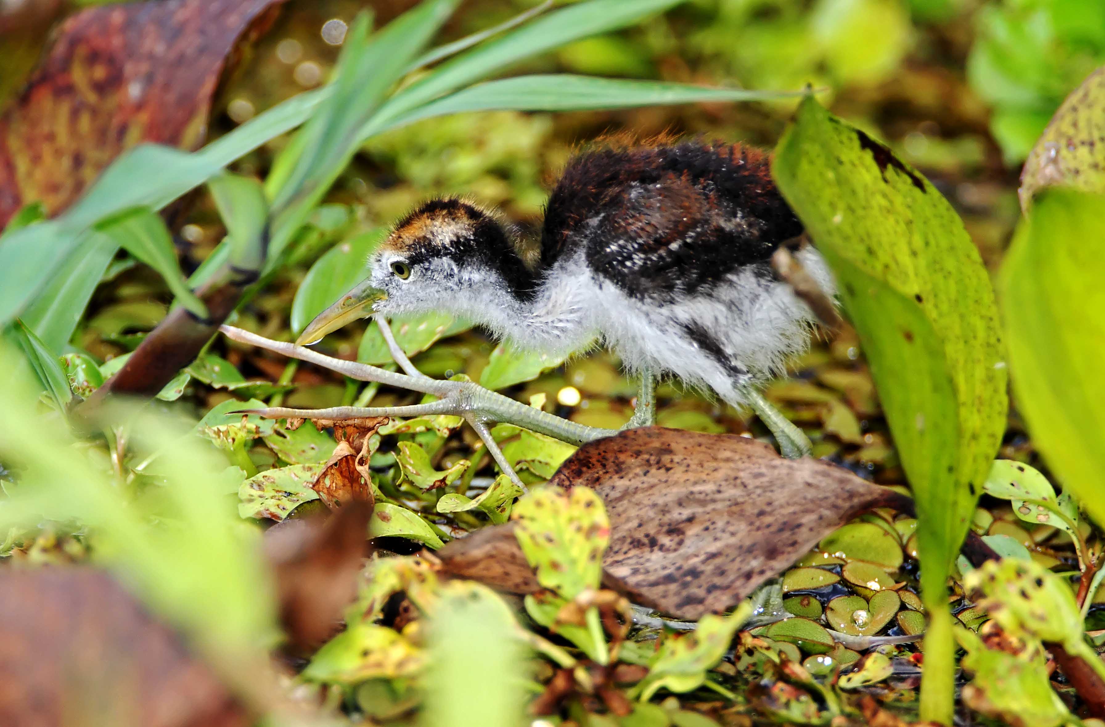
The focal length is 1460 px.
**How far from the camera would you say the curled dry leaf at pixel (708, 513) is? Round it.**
28 cm

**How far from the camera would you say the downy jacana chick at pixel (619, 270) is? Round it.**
34 cm

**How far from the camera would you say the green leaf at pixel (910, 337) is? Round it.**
25 cm

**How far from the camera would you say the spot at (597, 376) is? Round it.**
39 cm

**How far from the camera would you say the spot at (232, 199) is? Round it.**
26 cm

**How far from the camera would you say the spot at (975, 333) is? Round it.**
28 cm

